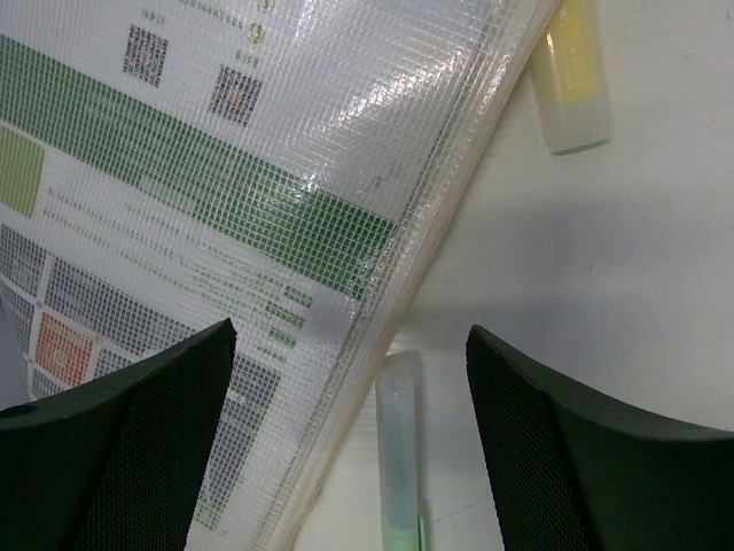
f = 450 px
L/R of the yellow highlighter at (x=569, y=74) w.r.t. gripper	right
the green highlighter at (x=404, y=533) from gripper fingertips (mm)	117
forward gap from fingertips along the gripper's axis to the yellow highlighter at (x=569, y=74) (mm)	81
